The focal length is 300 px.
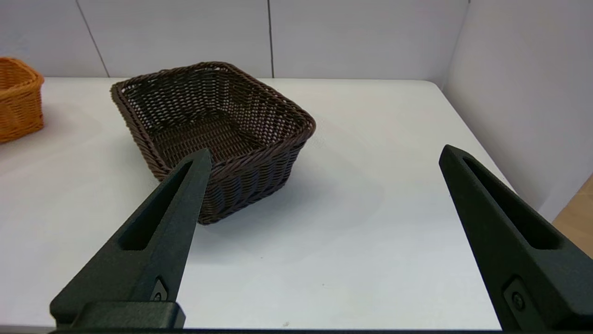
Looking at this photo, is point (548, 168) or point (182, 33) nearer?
point (548, 168)

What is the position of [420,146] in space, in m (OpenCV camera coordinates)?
(0.209, -0.036, 0.506)

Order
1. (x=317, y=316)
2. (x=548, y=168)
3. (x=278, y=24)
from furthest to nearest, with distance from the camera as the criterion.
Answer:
(x=278, y=24) > (x=548, y=168) > (x=317, y=316)

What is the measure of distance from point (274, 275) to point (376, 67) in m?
0.552

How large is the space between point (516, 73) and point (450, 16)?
0.223 metres

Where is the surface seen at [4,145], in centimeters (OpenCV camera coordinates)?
(-51.3, -3.8, 52.3)

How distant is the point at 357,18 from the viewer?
628 millimetres

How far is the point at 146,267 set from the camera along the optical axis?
0.226 feet

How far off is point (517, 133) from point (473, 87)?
0.160m

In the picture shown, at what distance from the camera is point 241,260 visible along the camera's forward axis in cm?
34.0

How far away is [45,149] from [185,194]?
1.907 ft

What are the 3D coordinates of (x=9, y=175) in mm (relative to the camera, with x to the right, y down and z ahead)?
(-445, 13, 460)

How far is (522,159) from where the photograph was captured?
46.1 centimetres

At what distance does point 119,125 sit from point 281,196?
369 millimetres

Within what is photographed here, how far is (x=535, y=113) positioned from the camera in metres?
0.436

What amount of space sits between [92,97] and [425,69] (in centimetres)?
76.3

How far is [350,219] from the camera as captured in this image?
0.386 m

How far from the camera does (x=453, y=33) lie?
644mm

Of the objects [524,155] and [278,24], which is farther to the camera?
[278,24]

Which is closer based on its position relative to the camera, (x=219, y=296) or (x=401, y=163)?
(x=219, y=296)

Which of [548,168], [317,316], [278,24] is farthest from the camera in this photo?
[278,24]

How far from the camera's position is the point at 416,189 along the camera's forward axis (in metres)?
0.428

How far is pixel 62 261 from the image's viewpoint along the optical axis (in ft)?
1.104
